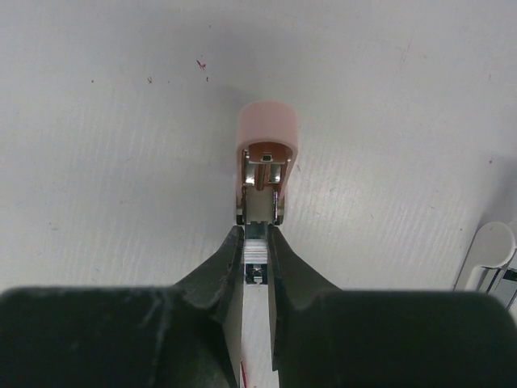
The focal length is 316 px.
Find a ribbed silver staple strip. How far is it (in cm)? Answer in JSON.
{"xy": [256, 250], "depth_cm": 16.2}
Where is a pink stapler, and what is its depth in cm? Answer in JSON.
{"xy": [267, 133], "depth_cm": 10.4}
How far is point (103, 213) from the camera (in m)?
0.174
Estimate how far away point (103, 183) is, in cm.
17.1
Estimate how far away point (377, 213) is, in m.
0.182
